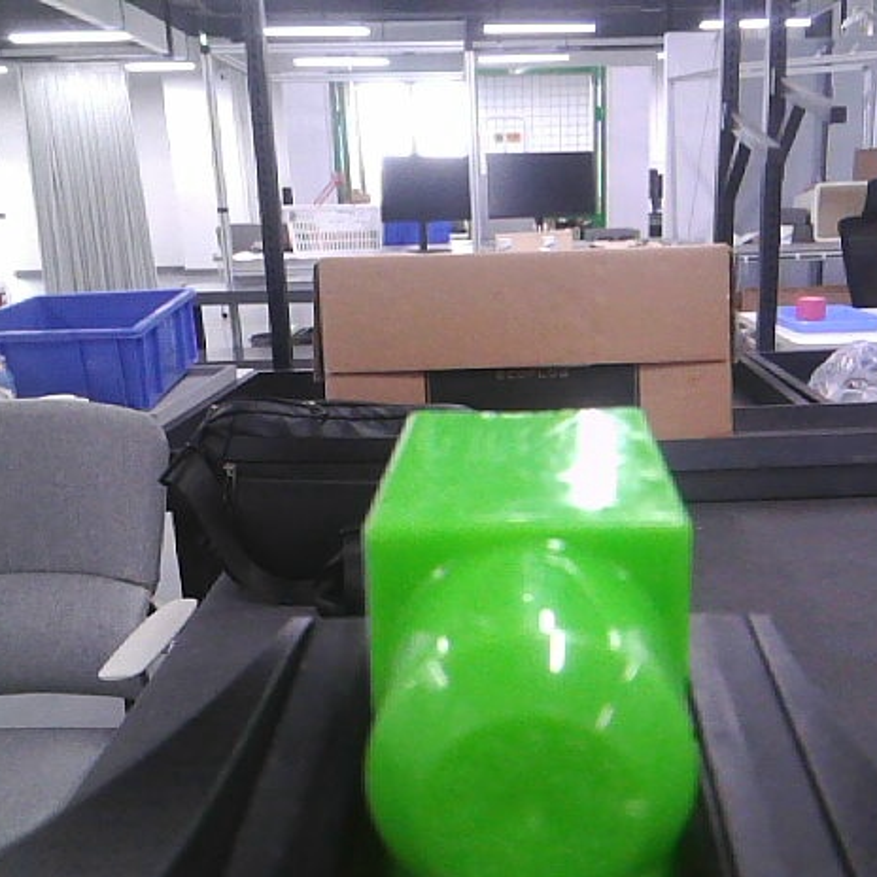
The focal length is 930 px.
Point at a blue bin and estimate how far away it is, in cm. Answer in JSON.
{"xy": [72, 341], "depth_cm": 153.8}
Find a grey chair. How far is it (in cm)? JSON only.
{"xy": [34, 549], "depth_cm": 126.0}
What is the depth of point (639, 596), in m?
0.082
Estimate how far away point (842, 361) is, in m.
1.827
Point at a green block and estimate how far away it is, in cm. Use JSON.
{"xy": [530, 513], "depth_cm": 8.6}
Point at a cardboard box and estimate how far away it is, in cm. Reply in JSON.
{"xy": [526, 312], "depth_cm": 101.7}
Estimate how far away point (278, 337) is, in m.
2.024
